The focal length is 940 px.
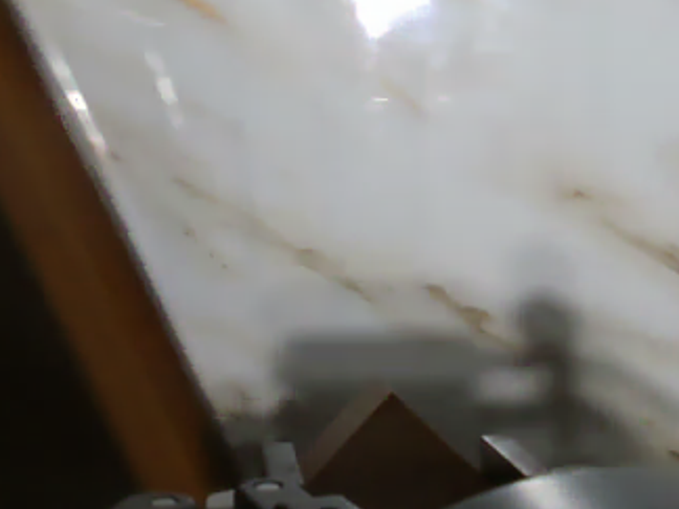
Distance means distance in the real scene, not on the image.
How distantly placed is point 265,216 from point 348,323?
7.3 centimetres

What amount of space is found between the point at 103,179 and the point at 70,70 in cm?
6.1

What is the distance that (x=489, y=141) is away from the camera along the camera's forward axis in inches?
19.62

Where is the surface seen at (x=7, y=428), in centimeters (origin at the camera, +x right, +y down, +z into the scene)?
(-18.3, 9.7, 51.0)

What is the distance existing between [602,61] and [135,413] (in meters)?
0.301

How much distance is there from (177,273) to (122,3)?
14.7cm

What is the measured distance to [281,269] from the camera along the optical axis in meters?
0.509

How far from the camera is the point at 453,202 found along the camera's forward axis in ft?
1.650

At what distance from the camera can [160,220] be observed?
50.6 cm

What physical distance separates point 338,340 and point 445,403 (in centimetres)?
6.6

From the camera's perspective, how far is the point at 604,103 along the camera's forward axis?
0.495 metres

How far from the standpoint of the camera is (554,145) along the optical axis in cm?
49.8

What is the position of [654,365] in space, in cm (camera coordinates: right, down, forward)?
(16.1, 5.7, 51.3)

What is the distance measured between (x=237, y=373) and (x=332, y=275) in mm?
75

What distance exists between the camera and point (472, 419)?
0.519 meters

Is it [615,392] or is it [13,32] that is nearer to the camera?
[13,32]

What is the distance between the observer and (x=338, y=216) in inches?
19.87

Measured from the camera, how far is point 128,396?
0.500 m

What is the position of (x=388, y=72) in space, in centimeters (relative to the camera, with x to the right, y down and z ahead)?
(2.5, -9.4, 49.4)

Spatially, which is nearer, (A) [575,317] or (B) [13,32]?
(B) [13,32]
